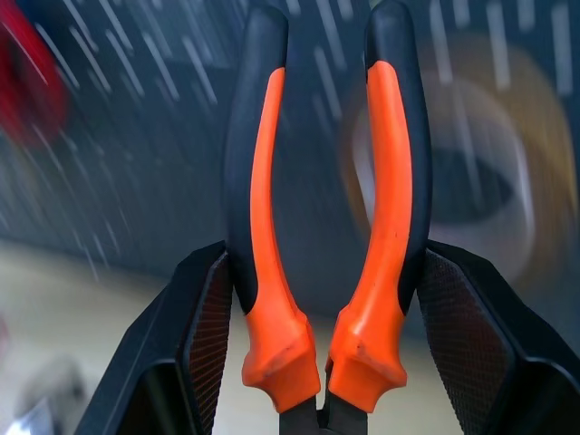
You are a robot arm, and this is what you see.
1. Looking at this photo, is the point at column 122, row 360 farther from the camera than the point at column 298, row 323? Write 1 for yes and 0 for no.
0
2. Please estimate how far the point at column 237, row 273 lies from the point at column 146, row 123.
0.159 m
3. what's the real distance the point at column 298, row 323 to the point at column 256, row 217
0.027 m
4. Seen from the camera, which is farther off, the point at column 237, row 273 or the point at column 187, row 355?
the point at column 237, row 273
